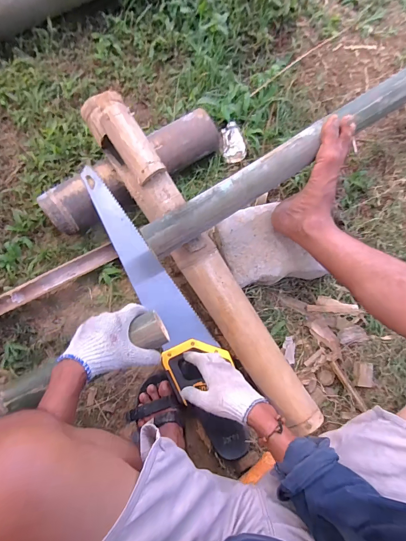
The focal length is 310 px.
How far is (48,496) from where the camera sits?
22.9 cm

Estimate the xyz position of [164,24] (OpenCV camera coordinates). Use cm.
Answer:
(-10.3, -65.6, 89.0)

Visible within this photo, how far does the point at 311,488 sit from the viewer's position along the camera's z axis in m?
0.395

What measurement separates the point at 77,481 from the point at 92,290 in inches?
20.62

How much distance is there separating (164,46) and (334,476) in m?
1.051

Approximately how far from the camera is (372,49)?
2.710 ft

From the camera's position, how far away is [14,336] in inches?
27.73

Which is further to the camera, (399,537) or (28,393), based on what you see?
(28,393)

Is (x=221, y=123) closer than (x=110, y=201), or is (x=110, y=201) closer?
(x=110, y=201)

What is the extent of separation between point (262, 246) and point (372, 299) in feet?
0.875

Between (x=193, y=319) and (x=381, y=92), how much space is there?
0.595 metres

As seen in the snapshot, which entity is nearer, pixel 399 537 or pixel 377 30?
pixel 399 537

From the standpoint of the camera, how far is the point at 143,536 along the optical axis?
28.5 cm

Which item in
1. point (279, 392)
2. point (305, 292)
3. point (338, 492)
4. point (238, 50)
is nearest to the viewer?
point (338, 492)

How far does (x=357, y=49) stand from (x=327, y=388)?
85.1 cm

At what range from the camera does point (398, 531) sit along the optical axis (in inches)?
12.71

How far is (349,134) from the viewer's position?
2.010 ft

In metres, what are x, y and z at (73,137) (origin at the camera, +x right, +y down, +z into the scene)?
(-0.324, -0.327, 0.807)

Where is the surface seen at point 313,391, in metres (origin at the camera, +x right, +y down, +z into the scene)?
(0.263, 0.289, 0.712)

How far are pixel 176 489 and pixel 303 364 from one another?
0.474 metres

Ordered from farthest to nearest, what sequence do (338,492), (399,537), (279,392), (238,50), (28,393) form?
(238,50) → (279,392) → (28,393) → (338,492) → (399,537)

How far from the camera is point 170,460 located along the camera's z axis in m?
0.382

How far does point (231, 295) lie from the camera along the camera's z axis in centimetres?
63.8
